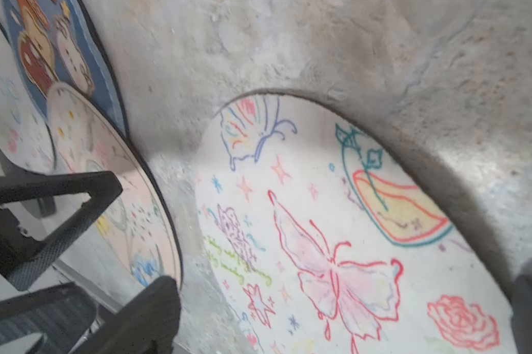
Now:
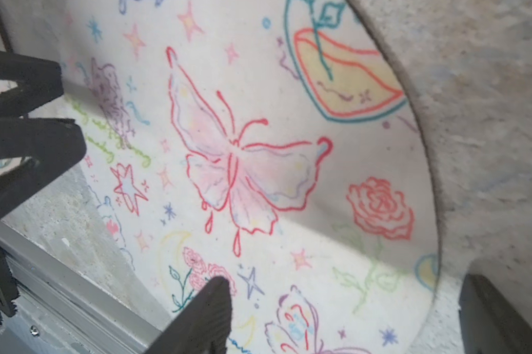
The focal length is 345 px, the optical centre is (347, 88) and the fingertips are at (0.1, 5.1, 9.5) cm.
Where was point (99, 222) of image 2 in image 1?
[242, 335]
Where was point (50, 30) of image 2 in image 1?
[189, 187]
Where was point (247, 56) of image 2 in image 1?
[324, 192]
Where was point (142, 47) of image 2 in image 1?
[250, 193]
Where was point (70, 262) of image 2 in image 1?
out of view
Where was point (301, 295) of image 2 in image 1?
out of view
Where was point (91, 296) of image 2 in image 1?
out of view
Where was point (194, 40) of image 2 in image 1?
[286, 183]
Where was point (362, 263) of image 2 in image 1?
out of view
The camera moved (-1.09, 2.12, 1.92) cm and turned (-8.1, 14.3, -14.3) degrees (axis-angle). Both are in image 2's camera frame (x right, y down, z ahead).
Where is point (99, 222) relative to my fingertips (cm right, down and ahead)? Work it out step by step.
Same point in image 1: (242, 335)
Lens distortion: small, but non-square pixels can throw off triangulation
Estimated depth ≈ 18.6 cm
Right of the camera ≈ -13.4 cm
Down from the camera ≈ 6.7 cm
From the fingertips = (right, down, depth) - fingertips = (-13.4, 6.7, 18.6) - (0.1, 5.1, 9.5) = (-13.5, 1.6, 9.1) cm
Is that point where the fingertips would close? no
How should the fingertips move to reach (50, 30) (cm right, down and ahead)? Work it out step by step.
Same point in image 1: (189, 187)
Lens distortion: small, but non-square pixels can throw off triangulation
Estimated depth ≈ 14.8 cm
Right of the camera = (x - centre x) × depth / focal length = (50 - 347) × 14.8 / 345 = -12.7 cm
Down from the camera = (y - centre y) × depth / focal length = (30 - 88) × 14.8 / 345 = -2.5 cm
From the fingertips = (right, down, depth) - fingertips = (-12.7, -2.5, 14.8) - (0.1, 5.1, 9.5) = (-12.8, -7.6, 5.3) cm
Is that point where the fingertips would close? no
